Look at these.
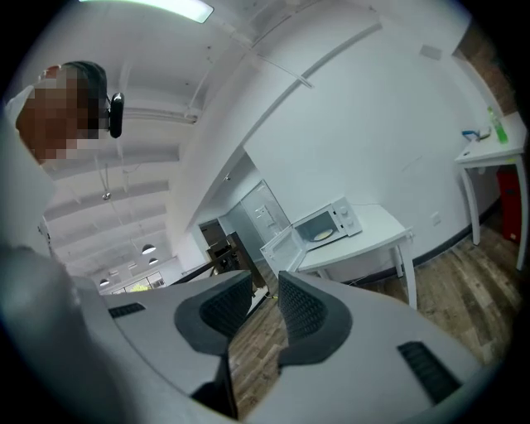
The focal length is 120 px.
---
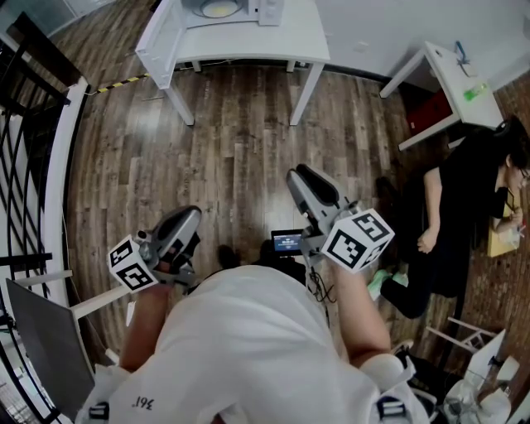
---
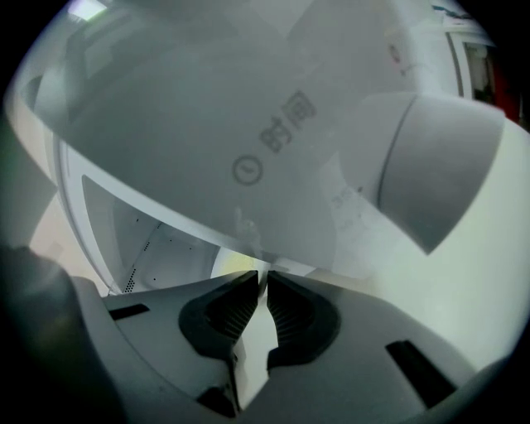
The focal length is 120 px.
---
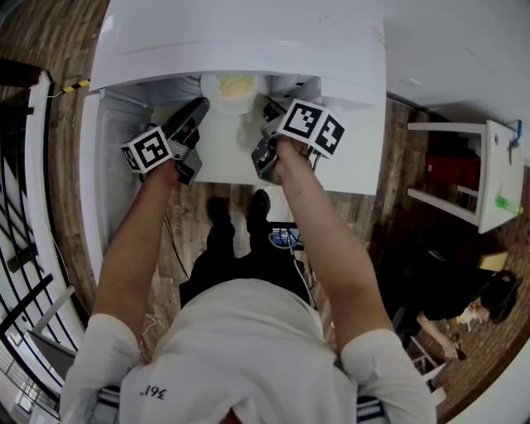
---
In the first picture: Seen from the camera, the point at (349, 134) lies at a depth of 3 ft.
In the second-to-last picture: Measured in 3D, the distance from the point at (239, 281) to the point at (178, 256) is 1 ft.
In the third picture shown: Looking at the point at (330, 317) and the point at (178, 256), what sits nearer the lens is the point at (330, 317).
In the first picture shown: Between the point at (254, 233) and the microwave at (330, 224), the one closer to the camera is the microwave at (330, 224).
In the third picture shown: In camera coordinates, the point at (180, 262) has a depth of 1 ft.
